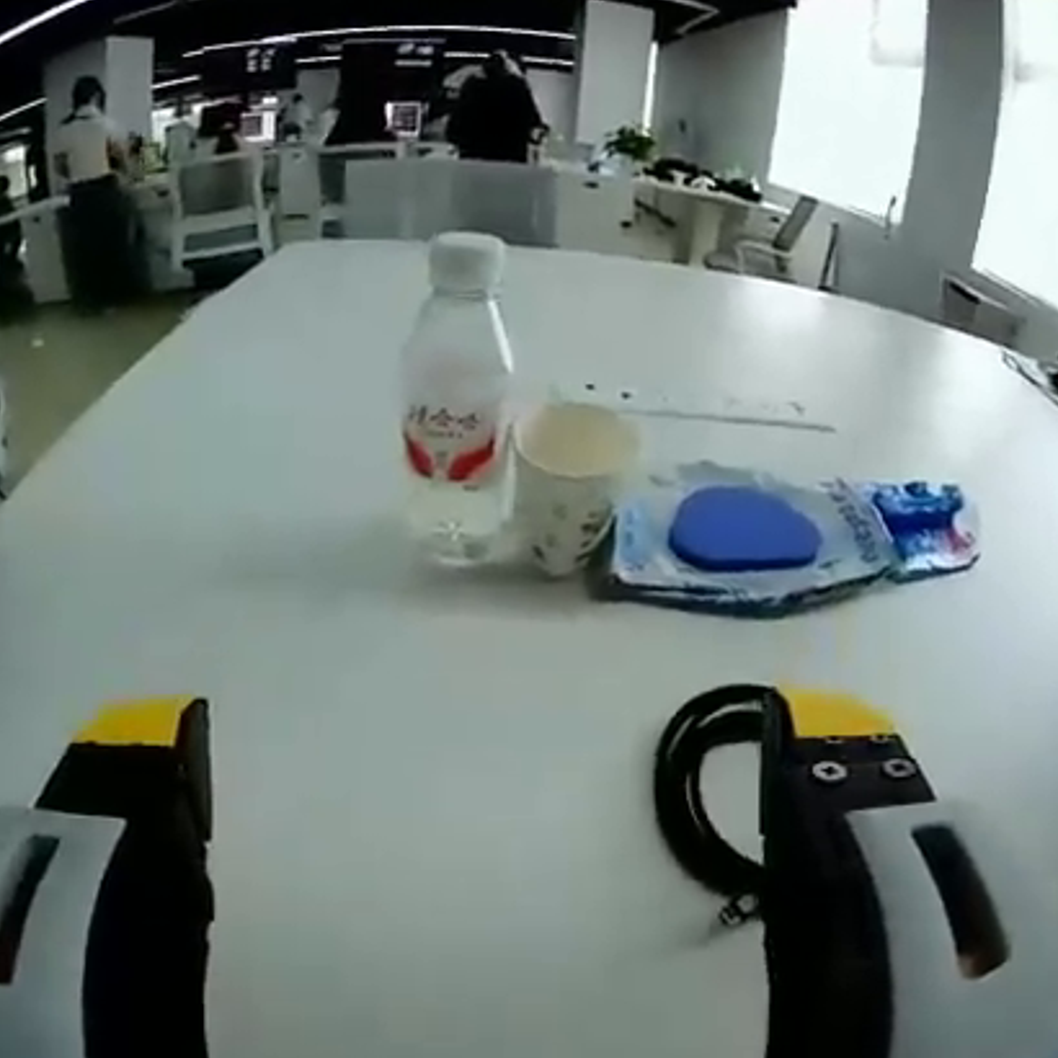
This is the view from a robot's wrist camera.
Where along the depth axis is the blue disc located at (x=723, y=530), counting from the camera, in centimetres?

32.0

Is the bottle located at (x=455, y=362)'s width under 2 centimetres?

no

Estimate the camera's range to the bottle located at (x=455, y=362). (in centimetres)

23.2

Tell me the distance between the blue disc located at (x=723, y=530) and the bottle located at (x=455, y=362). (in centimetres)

20.4

